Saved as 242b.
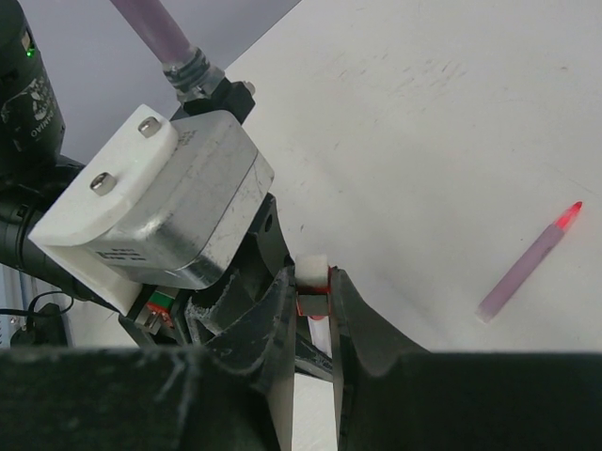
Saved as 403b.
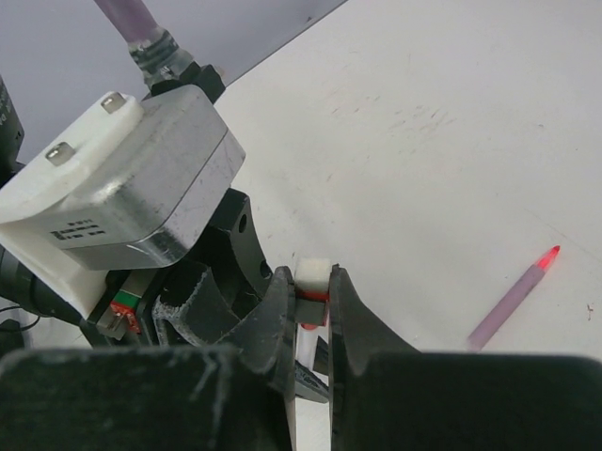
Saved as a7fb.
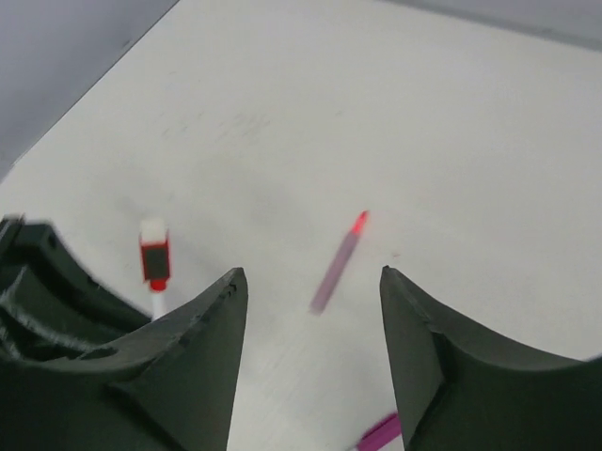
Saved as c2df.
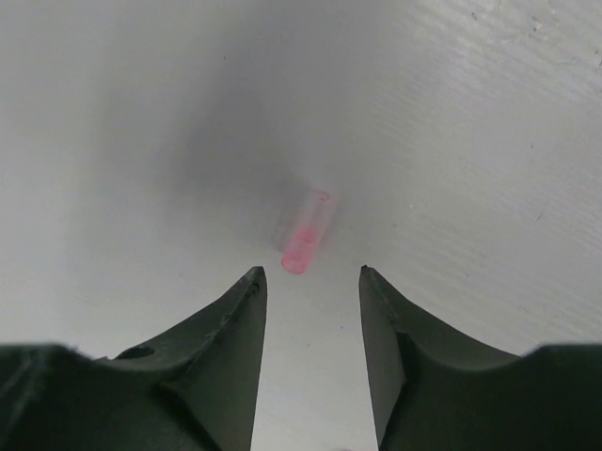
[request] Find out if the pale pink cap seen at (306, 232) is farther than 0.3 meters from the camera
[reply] no
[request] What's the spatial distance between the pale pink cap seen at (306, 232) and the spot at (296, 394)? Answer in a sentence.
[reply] I get 0.113 meters.
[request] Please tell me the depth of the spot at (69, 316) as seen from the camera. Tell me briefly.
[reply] Somewhere near 0.243 meters.
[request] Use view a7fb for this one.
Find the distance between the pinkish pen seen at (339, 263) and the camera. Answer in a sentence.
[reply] The depth is 0.357 meters.
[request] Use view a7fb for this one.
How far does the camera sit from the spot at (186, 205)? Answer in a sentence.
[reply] The spot at (186, 205) sits about 0.434 meters away.
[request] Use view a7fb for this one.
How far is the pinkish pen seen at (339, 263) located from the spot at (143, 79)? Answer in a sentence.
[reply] They're about 0.386 meters apart.
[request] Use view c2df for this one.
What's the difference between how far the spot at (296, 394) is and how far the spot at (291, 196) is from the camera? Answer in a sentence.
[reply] The spot at (296, 394) is farther by 0.062 meters.
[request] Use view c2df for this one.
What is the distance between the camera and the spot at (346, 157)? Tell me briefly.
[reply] 0.169 meters from the camera.
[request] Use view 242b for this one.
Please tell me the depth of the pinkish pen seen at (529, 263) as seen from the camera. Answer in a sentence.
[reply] The camera is 0.266 meters from the pinkish pen seen at (529, 263).
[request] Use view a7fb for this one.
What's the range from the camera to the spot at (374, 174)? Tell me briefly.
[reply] Roughly 0.394 meters.
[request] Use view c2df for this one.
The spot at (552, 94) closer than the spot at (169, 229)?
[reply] yes
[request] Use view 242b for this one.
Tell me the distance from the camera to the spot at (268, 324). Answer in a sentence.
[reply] I'd estimate 0.091 meters.
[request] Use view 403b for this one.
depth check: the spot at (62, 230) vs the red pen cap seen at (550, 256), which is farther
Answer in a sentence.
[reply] The red pen cap seen at (550, 256) is further away.
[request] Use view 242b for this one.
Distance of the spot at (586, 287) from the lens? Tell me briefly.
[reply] About 0.250 meters from the camera.
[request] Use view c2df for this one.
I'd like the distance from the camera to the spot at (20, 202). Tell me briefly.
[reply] 0.209 meters or so.
